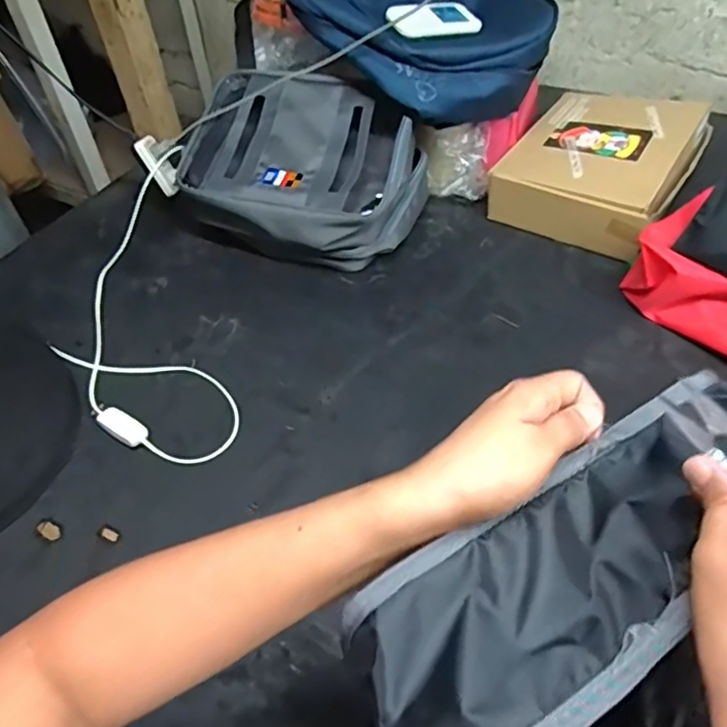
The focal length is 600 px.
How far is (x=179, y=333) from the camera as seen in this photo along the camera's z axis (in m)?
0.703

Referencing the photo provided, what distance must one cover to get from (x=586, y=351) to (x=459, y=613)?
452mm

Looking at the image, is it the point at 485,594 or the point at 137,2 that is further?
the point at 137,2

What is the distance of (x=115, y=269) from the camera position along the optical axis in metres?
0.773

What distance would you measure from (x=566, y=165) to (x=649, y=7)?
1.448 feet

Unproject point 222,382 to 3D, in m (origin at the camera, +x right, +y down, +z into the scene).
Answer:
(-0.157, 0.021, 0.660)

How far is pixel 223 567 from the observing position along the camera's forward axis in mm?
292

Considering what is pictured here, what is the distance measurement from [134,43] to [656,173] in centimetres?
90.4

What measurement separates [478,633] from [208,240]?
683mm

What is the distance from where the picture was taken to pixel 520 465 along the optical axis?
0.933 feet

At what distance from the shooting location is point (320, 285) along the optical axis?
0.754 m

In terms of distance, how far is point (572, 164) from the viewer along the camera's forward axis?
769 mm

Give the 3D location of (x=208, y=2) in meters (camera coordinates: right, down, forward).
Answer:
(-0.360, -0.841, 1.385)

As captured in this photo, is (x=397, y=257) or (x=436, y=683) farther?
(x=397, y=257)

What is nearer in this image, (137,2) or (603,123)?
(603,123)

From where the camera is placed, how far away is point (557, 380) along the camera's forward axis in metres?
0.323

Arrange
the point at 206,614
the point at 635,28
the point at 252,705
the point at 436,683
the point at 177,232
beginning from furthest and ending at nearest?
the point at 635,28 > the point at 177,232 > the point at 252,705 > the point at 206,614 > the point at 436,683

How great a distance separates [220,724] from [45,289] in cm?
55.3

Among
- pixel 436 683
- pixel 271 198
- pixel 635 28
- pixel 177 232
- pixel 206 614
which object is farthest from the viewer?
pixel 635 28

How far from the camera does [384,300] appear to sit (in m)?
0.741

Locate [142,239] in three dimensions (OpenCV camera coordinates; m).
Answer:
(-0.306, -0.171, 0.822)

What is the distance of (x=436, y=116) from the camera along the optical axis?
0.754 m

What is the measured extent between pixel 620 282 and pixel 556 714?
585 millimetres
